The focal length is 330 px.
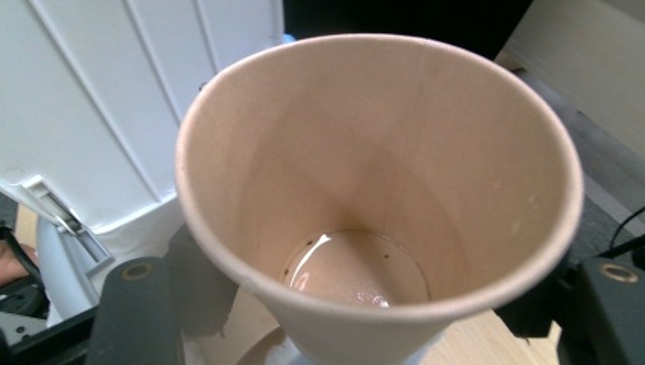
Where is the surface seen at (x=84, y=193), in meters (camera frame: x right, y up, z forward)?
(-0.119, -0.006, 0.165)

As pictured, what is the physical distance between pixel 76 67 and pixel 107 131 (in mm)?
33

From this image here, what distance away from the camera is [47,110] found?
13.9cm

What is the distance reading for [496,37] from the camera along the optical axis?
119.6cm

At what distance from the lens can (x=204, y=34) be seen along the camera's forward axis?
0.578 ft

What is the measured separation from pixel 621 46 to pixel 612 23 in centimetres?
9.1

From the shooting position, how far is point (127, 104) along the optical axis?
163 mm

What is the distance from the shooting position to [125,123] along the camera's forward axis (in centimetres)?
16.7

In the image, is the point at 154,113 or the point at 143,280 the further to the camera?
the point at 154,113

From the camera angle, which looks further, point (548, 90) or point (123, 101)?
point (548, 90)

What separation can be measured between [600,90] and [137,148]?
1.68m

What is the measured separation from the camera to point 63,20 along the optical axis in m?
0.13

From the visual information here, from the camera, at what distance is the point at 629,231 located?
1.26 m

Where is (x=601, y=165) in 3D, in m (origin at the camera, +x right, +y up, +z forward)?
(1.287, 0.078, 1.510)

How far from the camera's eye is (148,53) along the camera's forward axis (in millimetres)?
159

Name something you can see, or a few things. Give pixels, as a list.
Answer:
- paper cup (381, 175)

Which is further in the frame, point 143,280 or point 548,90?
point 548,90

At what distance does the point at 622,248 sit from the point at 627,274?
3.434 ft
